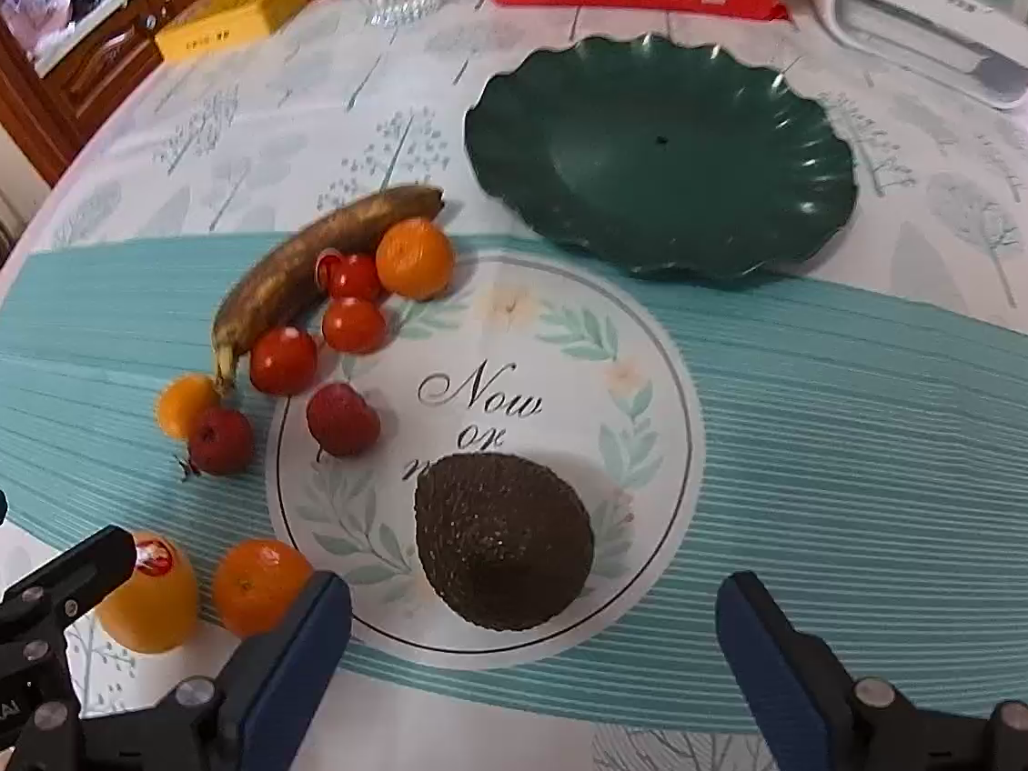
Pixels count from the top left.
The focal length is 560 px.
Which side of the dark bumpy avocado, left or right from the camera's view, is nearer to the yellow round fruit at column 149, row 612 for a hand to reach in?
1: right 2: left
2
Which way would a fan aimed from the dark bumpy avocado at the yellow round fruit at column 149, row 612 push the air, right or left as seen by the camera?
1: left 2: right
1
